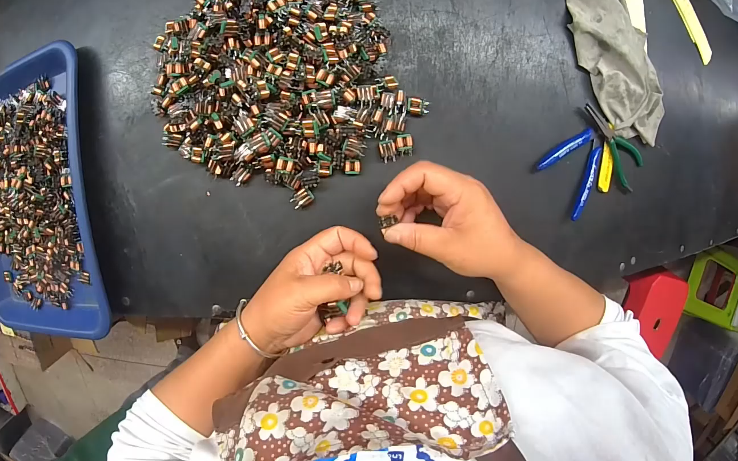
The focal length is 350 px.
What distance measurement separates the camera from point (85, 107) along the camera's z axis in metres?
0.266

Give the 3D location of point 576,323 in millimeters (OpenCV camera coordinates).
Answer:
(202, 90, 285)

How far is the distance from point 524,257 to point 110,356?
1459 mm

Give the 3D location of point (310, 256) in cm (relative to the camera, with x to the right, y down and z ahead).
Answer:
(-4.8, 2.2, 28.5)

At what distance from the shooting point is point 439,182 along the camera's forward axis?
251 millimetres

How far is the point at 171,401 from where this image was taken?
0.823 ft

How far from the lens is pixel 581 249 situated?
0.359 m

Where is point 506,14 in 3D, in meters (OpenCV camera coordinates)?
(0.154, -0.218, 0.297)

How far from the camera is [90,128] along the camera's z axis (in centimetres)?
27.3

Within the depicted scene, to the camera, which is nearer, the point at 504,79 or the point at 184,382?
the point at 184,382

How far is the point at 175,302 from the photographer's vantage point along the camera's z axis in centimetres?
32.5

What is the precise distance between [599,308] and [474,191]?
191 millimetres

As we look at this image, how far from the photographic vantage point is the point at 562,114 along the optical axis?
1.064 ft

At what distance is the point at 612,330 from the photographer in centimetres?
26.7

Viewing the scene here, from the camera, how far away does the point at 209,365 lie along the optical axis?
0.870 feet

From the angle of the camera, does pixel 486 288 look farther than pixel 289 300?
Yes

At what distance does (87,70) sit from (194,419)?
37.4 cm

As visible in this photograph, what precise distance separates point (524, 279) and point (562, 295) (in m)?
0.051

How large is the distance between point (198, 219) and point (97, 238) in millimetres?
132

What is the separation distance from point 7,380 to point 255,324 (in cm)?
201.5
